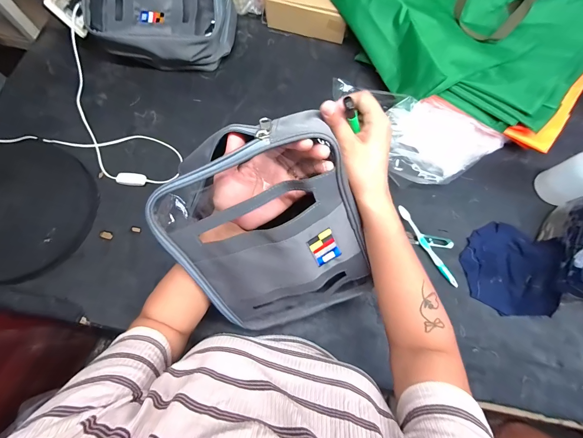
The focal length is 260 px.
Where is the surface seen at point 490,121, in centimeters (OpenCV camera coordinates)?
(41.6, -20.3, 54.0)

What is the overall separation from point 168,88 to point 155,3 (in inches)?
6.63

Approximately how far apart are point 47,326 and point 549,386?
1.314 metres

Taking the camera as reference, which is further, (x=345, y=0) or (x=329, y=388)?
(x=345, y=0)

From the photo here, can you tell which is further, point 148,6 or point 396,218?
point 148,6

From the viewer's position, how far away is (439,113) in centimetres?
56.9

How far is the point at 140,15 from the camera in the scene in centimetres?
55.6

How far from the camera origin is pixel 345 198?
0.940 ft

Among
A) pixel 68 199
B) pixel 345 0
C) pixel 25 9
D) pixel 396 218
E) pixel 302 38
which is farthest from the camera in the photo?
pixel 25 9

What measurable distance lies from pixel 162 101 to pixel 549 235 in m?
0.864

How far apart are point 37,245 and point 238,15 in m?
0.697

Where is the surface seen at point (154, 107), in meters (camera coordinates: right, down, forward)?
(-0.322, -0.263, 0.610)

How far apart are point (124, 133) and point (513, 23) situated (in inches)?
35.10

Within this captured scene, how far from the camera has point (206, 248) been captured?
30.3 centimetres

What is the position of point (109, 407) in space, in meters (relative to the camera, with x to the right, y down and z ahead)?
(-0.143, 0.147, 0.202)

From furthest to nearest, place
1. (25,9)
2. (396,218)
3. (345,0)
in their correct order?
(25,9)
(345,0)
(396,218)

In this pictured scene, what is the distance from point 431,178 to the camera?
21.60 inches

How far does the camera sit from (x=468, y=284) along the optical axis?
48.9 centimetres

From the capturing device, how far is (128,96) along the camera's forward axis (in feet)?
2.004

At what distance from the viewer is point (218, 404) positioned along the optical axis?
0.735 feet

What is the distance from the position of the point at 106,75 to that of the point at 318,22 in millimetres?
538

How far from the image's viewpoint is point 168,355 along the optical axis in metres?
0.305

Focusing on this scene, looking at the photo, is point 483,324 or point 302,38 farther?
point 302,38
